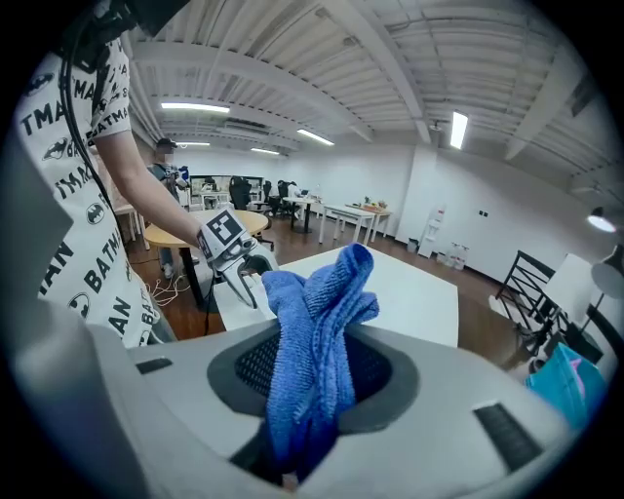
Kindly provide the distance between the cloth seen at (x=317, y=331) and point (x=382, y=241). (Unit: centimeters) Answer: 392.0
Can you tell me whether the cloth seen at (x=317, y=331) or point (x=413, y=323) is closer to the camera? Answer: cloth seen at (x=317, y=331)
How far away from the viewer does point (x=269, y=343) sit (centimeters)? Answer: 7.0
Let me know whether point (x=382, y=241) is farther from the camera than 670 centimetres. (Y/N) Answer: N
What is the distance between the camera and point (x=353, y=145) (centimeters)? Answer: 387.1
Depth-wise, point (x=245, y=159) or point (x=443, y=312): which comes first? Answer: point (x=443, y=312)
